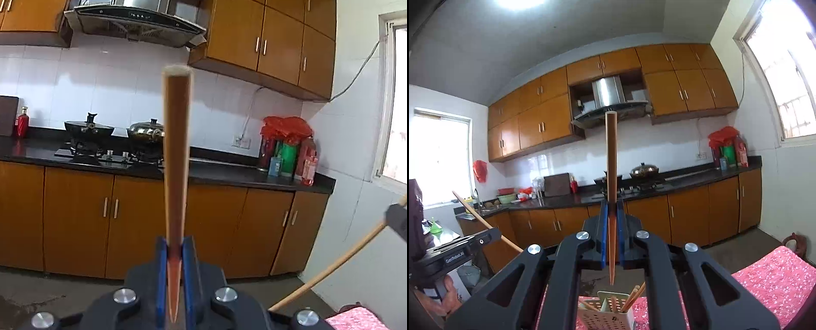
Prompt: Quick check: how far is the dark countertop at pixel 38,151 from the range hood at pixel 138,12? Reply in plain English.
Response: The actual distance between the dark countertop at pixel 38,151 and the range hood at pixel 138,12 is close to 3.2 ft.

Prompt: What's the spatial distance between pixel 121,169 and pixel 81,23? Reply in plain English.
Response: Pixel 81,23 lies at a distance from pixel 121,169 of about 3.3 ft.

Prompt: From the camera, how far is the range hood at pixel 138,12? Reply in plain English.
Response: The estimated depth of the range hood at pixel 138,12 from the camera is 4.3 ft.

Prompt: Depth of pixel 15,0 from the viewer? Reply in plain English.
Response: The distance between the lens and pixel 15,0 is 3.5 ft.

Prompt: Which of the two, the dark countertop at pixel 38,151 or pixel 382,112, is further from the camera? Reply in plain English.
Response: Of the two, the dark countertop at pixel 38,151 and pixel 382,112, the farther is pixel 382,112.

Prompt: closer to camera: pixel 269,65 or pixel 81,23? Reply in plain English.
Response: In this photo, of pixel 269,65 and pixel 81,23, the one closer to the camera is pixel 81,23.

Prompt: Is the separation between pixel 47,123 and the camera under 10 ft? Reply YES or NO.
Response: YES

